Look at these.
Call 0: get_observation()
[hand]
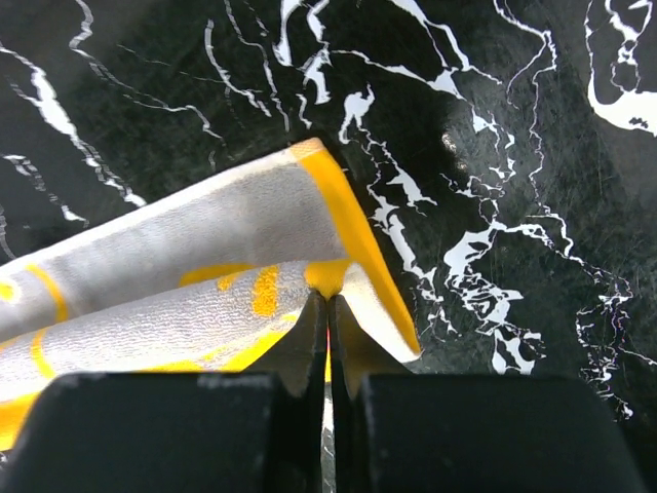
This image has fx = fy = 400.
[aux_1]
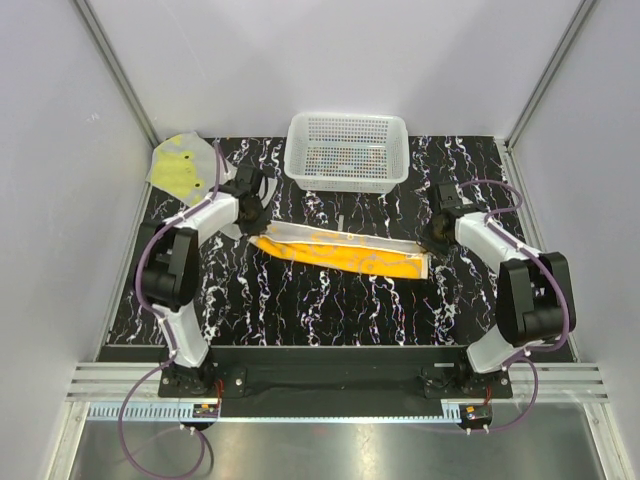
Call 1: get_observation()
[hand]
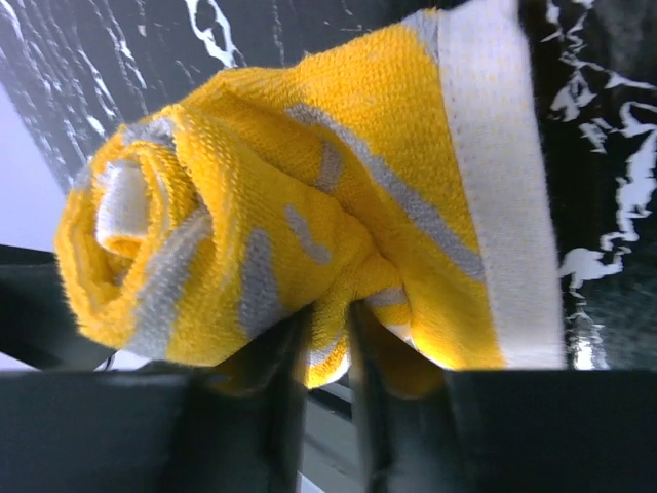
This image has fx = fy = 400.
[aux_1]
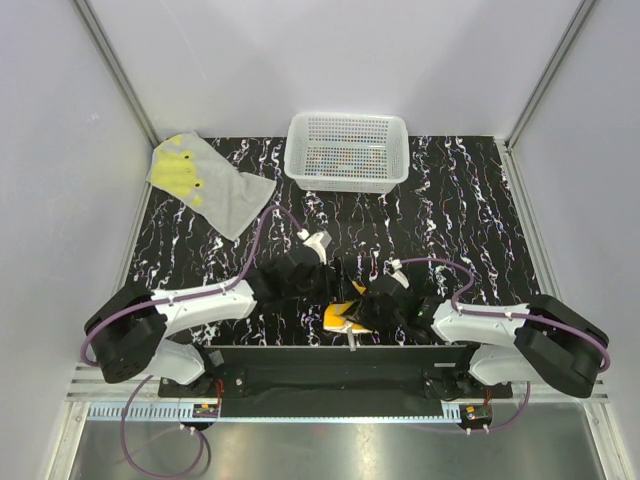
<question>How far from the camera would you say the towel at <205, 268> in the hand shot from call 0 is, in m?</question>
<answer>The range from the camera to the towel at <205, 268> in the hand shot from call 0 is 0.201 m.</answer>
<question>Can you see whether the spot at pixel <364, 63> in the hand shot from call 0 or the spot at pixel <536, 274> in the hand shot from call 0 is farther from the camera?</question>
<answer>Of the pair the spot at pixel <364, 63> in the hand shot from call 0 and the spot at pixel <536, 274> in the hand shot from call 0, the one farther out is the spot at pixel <536, 274> in the hand shot from call 0.</answer>
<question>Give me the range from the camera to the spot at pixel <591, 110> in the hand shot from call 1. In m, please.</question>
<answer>The distance between the camera and the spot at pixel <591, 110> in the hand shot from call 1 comes out to 0.084 m.</answer>
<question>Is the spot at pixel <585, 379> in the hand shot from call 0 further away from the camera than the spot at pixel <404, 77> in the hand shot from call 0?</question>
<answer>yes</answer>
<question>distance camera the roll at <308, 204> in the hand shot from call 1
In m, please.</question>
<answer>The z-distance from the camera to the roll at <308, 204> in the hand shot from call 1 is 0.097 m.</answer>
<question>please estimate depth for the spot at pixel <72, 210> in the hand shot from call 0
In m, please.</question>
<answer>Looking through the camera, the spot at pixel <72, 210> in the hand shot from call 0 is about 0.202 m away.</answer>
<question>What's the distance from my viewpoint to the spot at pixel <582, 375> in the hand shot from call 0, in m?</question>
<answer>Along the camera's viewing axis, the spot at pixel <582, 375> in the hand shot from call 0 is 0.199 m out.</answer>
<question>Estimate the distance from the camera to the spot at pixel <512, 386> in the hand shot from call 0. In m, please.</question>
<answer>As far as I can tell, the spot at pixel <512, 386> in the hand shot from call 0 is 0.034 m from the camera.</answer>
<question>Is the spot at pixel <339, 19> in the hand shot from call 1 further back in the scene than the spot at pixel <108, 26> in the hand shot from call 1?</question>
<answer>no</answer>
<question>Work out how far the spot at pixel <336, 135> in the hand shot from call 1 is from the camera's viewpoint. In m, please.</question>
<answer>Looking through the camera, the spot at pixel <336, 135> in the hand shot from call 1 is about 0.093 m away.</answer>
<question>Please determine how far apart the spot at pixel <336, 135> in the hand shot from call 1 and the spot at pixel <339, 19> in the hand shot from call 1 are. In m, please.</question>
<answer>A string stretched from the spot at pixel <336, 135> in the hand shot from call 1 to the spot at pixel <339, 19> in the hand shot from call 1 would measure 0.048 m.</answer>
